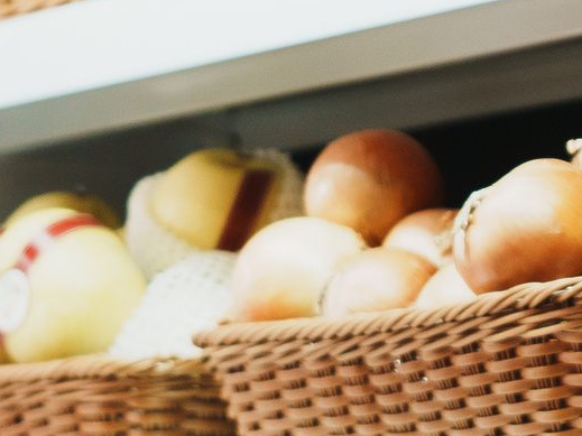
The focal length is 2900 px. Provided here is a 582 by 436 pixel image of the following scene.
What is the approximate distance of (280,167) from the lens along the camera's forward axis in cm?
223

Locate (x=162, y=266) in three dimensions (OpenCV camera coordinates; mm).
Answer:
(-100, 37, 2244)

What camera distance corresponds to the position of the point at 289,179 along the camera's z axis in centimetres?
222

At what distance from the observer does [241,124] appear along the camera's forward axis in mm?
2524

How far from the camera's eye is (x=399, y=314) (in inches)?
68.5

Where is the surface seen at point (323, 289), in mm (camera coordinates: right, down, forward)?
(19, 47, 1934)

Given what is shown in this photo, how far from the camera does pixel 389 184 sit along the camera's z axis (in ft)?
6.70

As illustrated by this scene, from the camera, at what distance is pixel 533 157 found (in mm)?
2363

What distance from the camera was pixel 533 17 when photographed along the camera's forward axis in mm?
2026

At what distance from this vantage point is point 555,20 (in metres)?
2.02

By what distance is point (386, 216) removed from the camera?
2.04 m
